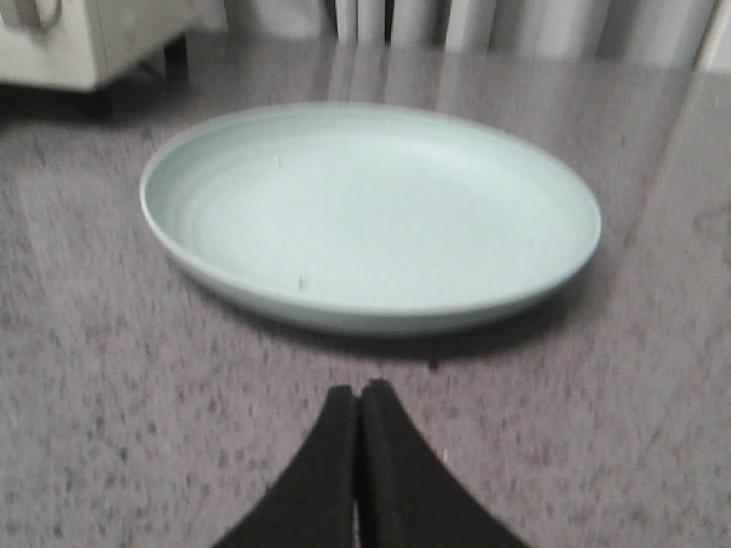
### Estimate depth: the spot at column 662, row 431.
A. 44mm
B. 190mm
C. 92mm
B. 190mm

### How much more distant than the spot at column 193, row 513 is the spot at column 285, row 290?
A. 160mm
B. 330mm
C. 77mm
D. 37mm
C. 77mm

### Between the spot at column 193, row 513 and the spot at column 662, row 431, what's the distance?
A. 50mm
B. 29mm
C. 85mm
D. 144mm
D. 144mm

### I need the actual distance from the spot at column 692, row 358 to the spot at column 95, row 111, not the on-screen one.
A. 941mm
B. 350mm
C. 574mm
B. 350mm

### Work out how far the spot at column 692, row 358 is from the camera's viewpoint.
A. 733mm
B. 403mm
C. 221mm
C. 221mm

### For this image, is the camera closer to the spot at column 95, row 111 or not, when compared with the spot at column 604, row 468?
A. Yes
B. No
B. No

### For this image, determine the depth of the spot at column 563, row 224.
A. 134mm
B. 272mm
B. 272mm

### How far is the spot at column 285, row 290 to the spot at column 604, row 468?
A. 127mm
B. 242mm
A. 127mm

